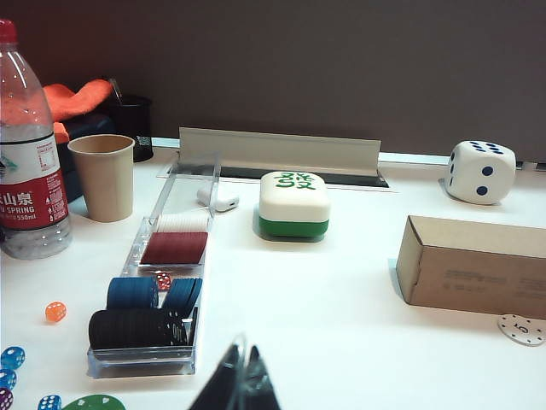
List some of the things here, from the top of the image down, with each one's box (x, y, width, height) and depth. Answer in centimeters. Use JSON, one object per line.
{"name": "plastic water bottle", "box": [0, 19, 72, 241], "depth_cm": 38.6}
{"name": "brown paper cup", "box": [67, 134, 68, 88], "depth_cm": 44.5}
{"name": "large white die", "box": [444, 141, 72, 63], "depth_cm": 59.0}
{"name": "clear plastic chip tray", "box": [87, 155, 133, 223], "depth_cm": 56.2}
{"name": "brown cardboard box", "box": [397, 215, 149, 104], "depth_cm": 35.8}
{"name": "orange die", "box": [45, 302, 22, 20], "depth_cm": 32.7}
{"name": "white poker chip", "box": [497, 314, 49, 33], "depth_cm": 35.6}
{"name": "blue die", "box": [0, 347, 26, 23], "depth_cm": 28.4}
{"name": "blue die", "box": [0, 368, 17, 22], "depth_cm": 27.1}

